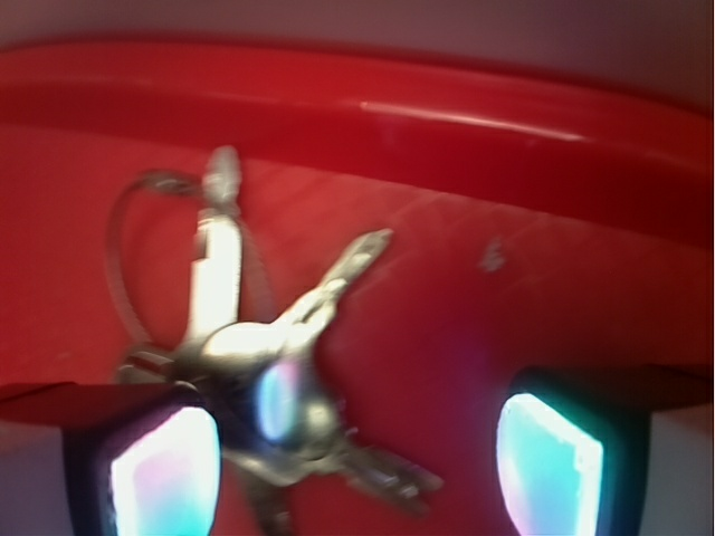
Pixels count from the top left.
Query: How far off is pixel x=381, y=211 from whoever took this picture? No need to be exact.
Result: About 3 in.
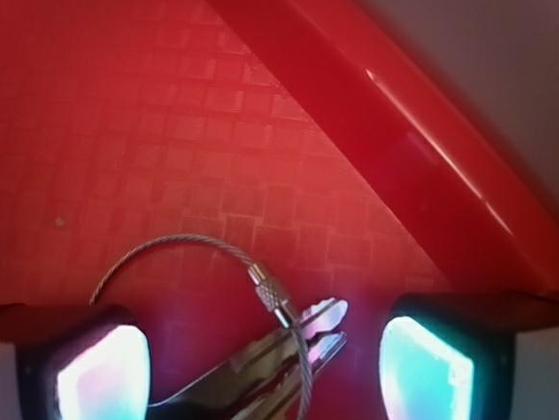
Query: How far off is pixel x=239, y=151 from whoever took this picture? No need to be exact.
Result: About 3 in.
